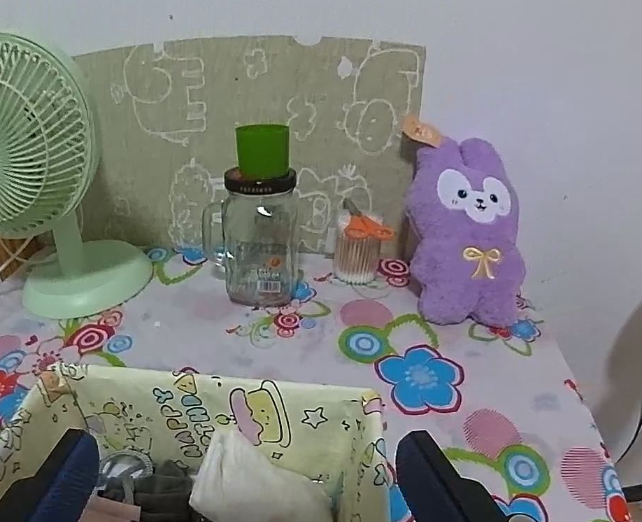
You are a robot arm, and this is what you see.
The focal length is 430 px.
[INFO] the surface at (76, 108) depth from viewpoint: 12.1 in.
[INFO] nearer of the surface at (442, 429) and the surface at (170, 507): The surface at (170, 507).
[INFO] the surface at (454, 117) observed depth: 19.9 in.
